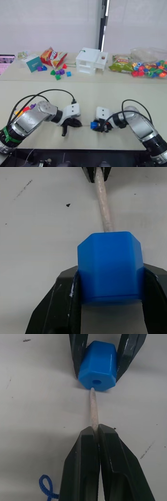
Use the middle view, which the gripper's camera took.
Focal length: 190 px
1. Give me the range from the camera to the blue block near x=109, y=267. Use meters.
I'd estimate 0.078 meters.
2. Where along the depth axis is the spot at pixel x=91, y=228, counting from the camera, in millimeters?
Somewhere near 110 millimeters.
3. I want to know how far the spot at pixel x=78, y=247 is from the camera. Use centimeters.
The depth is 9.4 centimeters.
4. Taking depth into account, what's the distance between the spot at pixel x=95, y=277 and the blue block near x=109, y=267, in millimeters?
7 millimeters or so.
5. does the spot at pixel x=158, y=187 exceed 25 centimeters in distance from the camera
No.
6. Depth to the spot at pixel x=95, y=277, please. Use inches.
Around 3.0 inches.
